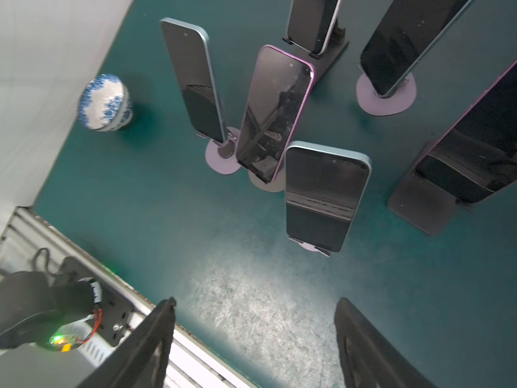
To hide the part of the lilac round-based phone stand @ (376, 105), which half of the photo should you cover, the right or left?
Right.
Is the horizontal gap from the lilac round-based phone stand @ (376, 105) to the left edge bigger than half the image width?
Yes.
